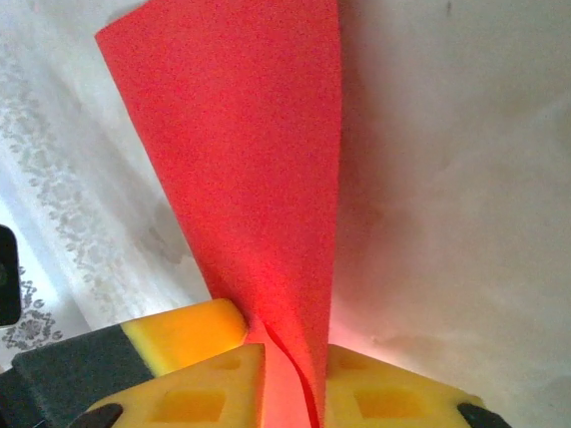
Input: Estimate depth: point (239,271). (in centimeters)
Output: 12.3
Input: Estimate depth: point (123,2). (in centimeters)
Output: 11.3
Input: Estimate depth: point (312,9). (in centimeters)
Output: 6.5
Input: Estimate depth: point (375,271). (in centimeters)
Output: 8.6
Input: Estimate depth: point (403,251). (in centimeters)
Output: 7.7
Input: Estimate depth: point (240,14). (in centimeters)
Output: 7.8
